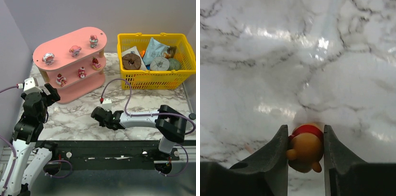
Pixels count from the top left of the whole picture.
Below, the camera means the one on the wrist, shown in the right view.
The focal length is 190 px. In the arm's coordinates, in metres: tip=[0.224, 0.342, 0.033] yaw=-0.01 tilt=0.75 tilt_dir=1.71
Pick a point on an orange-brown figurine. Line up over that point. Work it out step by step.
Orange-brown figurine: at (305, 152)
Where the gripper would land: (307, 129)
Gap right in the picture ~ 0.004 m
Gap up in the picture ~ -0.005 m
Picture right, in the arm's axes = (cos(yaw), sin(yaw)) = (cos(-0.01), sin(-0.01)) = (1.000, -0.010)
Picture up, in the arm's axes = (-sin(yaw), cos(yaw)) = (0.010, 1.000)
Move = gap right * picture right + gap up * picture up = 0.004 * (1.000, -0.010) + (-0.005) * (0.010, 1.000) = (0.004, -0.005) m
Goal = tip + move = (0.224, 0.342) + (0.004, -0.005) = (0.228, 0.337) m
Length of the move = sqrt(0.004**2 + (-0.005)**2) = 0.006 m
Already lined up (within 0.02 m)? 0.006 < 0.02, so yes
